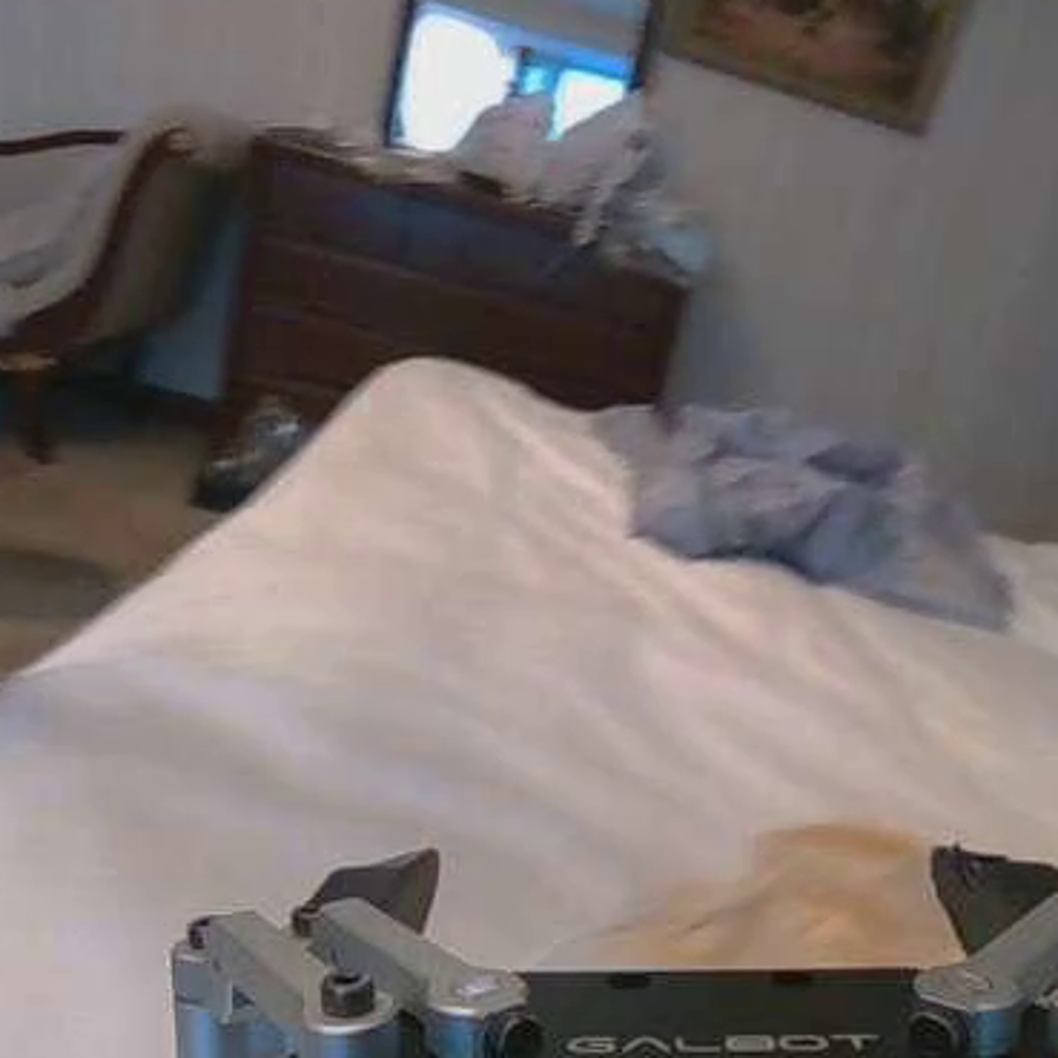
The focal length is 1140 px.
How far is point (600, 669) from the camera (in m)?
0.695
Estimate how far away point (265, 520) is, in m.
0.801
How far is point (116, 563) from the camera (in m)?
2.318
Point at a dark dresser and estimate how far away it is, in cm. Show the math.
Location: (365, 270)
Edge pixels: (240, 284), (676, 338)
Apparent size = √((676 − 240)² + (338 − 284)²) = 439 px
Real size ≈ 113.6 cm
Distance = focal length × real size ÷ apparent size = 1140 × 113.6 ÷ 439 = 295.0 cm
